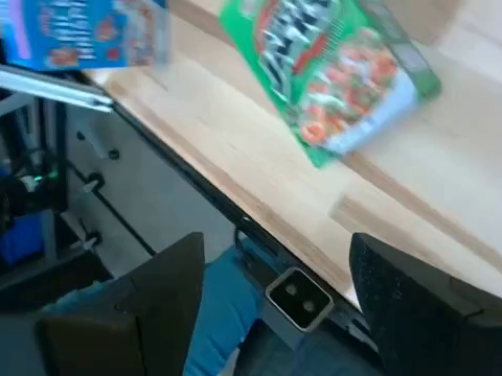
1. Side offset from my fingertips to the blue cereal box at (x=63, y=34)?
About 5.8 inches to the left, I think.
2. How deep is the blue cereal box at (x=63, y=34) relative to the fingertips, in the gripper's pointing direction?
Looks like 6.9 inches.
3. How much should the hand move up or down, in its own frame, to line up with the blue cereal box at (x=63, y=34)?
Nudge it 3.0 inches up.
